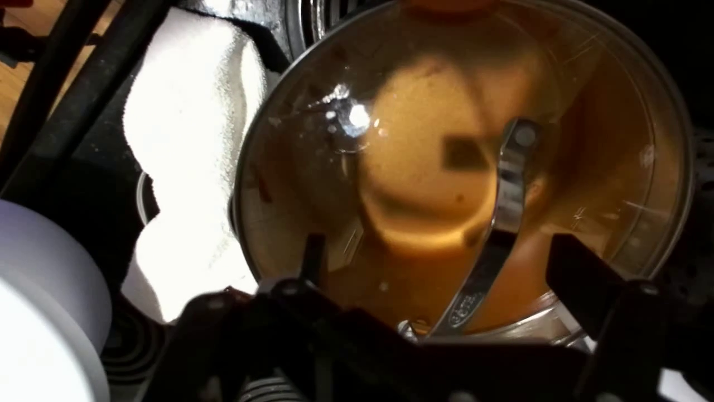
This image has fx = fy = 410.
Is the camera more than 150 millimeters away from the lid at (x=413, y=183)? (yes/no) yes
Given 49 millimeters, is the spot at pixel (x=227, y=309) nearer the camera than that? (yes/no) no
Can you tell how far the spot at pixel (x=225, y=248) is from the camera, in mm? 301 millimeters
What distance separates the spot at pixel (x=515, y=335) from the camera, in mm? 250 millimeters
